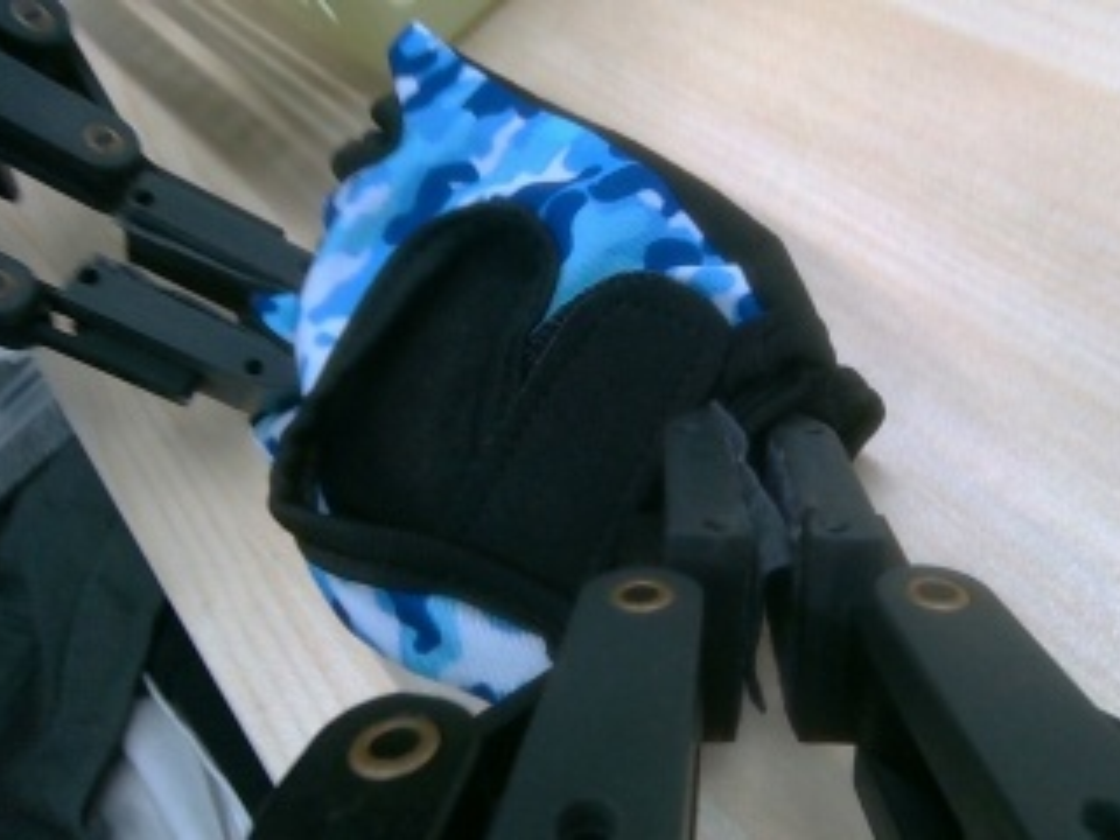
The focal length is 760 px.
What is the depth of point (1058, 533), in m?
0.113
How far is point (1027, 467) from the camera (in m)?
0.119
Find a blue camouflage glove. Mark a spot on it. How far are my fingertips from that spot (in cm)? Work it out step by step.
Where the fingertips would meet: at (730, 464), depth ≈ 11.2 cm
Blue camouflage glove: at (551, 299), depth ≈ 9.5 cm
Forward = object depth - fingertip depth = 9.5 - 11.2 = -1.7 cm
Right of the fingertips ≈ -2.4 cm
Down from the fingertips ≈ -2.2 cm
Total distance = √(forward² + right² + down²) = √((-1.7)² + (-2.4)² + (-2.2)²) = 3.7 cm
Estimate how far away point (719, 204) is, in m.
0.101
